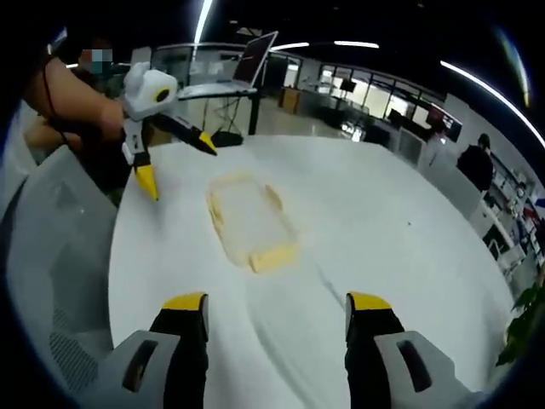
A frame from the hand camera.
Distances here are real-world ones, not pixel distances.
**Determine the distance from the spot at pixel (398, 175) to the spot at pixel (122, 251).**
Around 852 mm.

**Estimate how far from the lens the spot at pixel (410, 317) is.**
Around 180 mm.

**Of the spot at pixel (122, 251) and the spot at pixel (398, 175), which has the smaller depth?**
The spot at pixel (122, 251).

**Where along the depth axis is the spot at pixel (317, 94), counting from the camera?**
Around 3905 mm.

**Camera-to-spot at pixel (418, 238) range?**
Around 325 mm.

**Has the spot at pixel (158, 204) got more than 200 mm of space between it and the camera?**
Yes.

